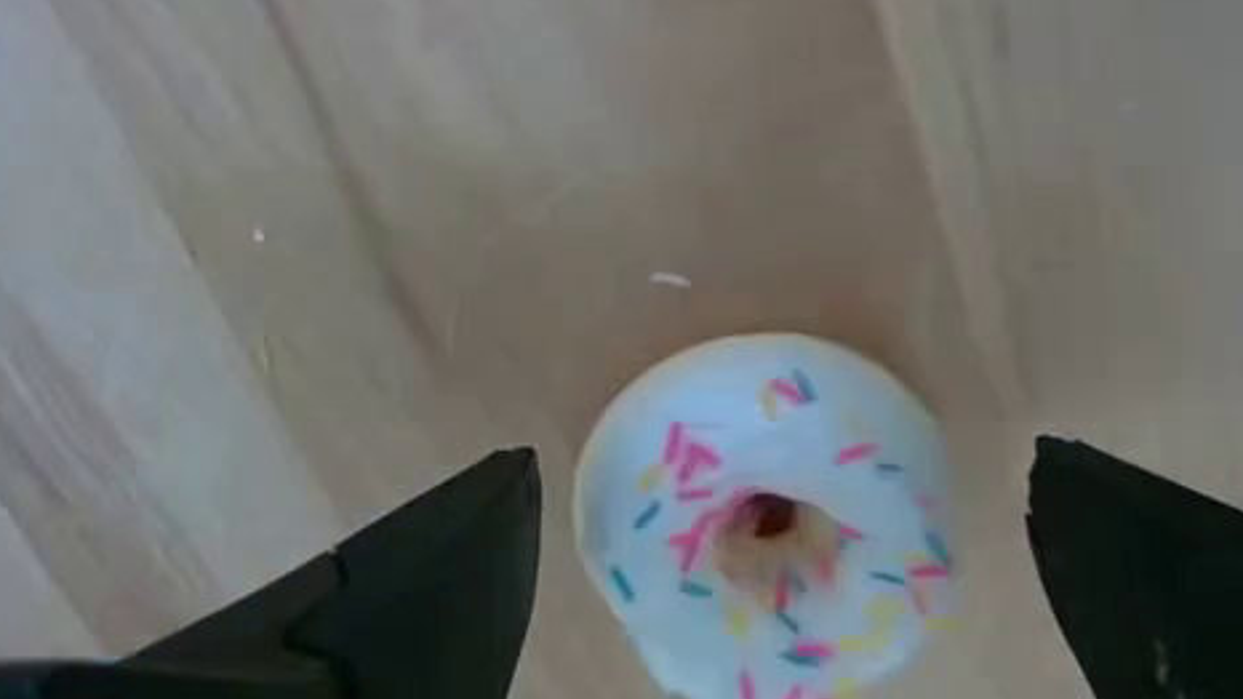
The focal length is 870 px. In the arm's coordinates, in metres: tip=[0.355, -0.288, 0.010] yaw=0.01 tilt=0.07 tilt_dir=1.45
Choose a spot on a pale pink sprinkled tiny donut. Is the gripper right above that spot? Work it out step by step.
Pale pink sprinkled tiny donut: pixel (766, 532)
Where the gripper would land: (777, 464)
Offset right in the picture ≈ -0.002 m
Offset up in the picture ≈ -0.005 m
Picture right, in the arm's axes = (cos(yaw), sin(yaw)) = (cos(0.01), sin(0.01)) = (1.000, 0.010)
Picture up, in the arm's axes = (-sin(yaw), cos(yaw)) = (-0.010, 1.000)
Move = offset right × picture right + offset up × picture up = -0.002 × (1.000, 0.010) + (-0.005) × (-0.010, 1.000) = (-0.002, -0.005) m
New position = tip + move = (0.355, -0.288) + (-0.002, -0.005) = (0.353, -0.293) m
Distance to move = √((-0.002)² + (-0.005)²) = 0.005 m
Lined up (within 0.02 m)? 0.005 < 0.02, so yes
